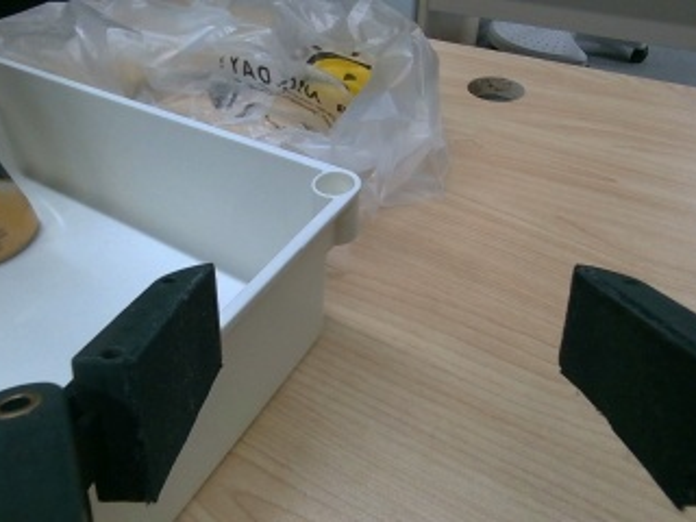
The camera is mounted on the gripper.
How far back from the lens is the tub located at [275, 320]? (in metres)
0.173 metres.
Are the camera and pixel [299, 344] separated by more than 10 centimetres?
Yes.
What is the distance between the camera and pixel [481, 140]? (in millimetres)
354 millimetres.
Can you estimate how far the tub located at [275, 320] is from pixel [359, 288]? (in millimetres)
87 millimetres.
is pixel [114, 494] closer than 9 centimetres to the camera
Yes.
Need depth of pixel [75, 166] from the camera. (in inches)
11.3 inches.
